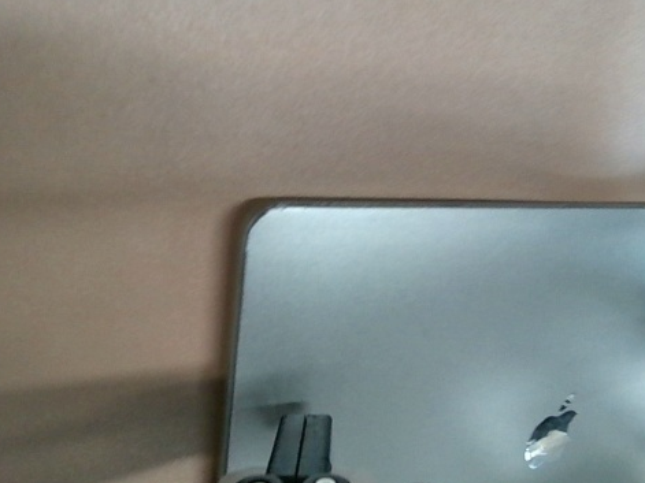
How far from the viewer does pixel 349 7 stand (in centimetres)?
14.2

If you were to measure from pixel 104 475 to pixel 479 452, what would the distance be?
0.503ft

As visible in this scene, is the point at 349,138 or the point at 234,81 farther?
the point at 349,138

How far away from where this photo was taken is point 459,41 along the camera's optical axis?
0.16 m

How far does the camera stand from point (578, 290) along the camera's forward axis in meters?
0.22

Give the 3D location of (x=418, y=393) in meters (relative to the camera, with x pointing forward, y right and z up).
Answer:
(0.199, 0.036, -0.057)

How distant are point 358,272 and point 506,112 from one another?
0.07 metres

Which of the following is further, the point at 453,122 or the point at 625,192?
the point at 625,192

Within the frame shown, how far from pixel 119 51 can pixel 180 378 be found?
0.297 ft

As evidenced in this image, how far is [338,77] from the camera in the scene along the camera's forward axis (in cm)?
14.7

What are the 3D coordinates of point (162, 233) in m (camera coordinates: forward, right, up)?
(0.140, -0.042, 0.002)

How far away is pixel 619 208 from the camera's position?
8.55 inches

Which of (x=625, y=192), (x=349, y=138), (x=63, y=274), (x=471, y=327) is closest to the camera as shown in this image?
(x=63, y=274)

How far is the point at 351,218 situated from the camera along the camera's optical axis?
0.524 ft

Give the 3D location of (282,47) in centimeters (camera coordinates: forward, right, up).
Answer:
(13.7, -1.0, 5.0)

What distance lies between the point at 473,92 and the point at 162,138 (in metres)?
0.10

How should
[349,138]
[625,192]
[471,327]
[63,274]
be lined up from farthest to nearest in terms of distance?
[625,192] → [471,327] → [349,138] → [63,274]

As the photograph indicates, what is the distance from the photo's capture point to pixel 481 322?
0.20 metres

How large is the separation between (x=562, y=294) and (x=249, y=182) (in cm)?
14.5

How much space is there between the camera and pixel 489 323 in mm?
203

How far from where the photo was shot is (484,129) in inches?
6.95

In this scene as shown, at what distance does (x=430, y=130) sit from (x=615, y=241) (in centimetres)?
11.2
